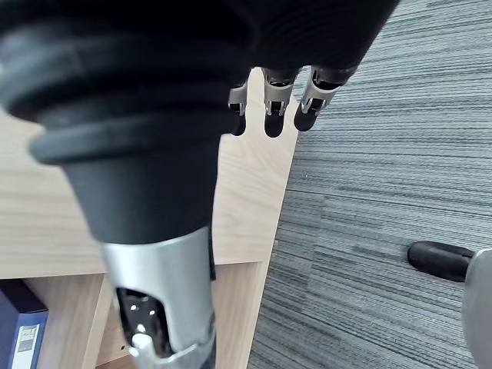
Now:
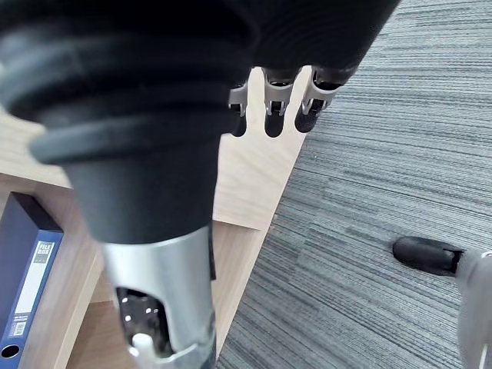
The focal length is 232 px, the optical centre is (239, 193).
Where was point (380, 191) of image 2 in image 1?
[380, 203]
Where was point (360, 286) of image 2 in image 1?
[379, 307]
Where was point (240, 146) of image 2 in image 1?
[232, 183]
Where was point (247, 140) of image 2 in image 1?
[238, 175]
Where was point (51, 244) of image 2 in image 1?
[36, 326]
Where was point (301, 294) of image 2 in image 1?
[318, 325]
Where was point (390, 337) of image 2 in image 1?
[420, 359]
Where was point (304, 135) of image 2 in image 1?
[293, 154]
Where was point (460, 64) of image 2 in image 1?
[435, 69]
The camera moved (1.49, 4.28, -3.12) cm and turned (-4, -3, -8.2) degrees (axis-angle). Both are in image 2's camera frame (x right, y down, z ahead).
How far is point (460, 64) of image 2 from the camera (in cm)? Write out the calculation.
Same point in image 1: (435, 69)
Lens distortion: too large to triangulate
Depth ≈ 52.6 cm
